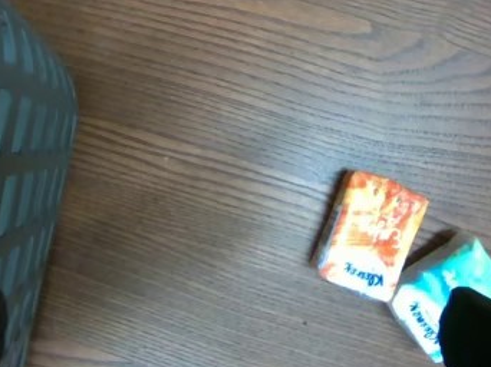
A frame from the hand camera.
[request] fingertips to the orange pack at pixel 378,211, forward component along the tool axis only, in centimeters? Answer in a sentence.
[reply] In the pointing direction, the distance still to close between the jaws and the orange pack at pixel 378,211 is 18.7 cm.
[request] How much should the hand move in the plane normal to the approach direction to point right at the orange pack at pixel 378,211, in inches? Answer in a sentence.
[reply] Aligning the claw with the orange pack at pixel 378,211 in gripper coordinates takes 4.2 in to the right and 4.1 in down.
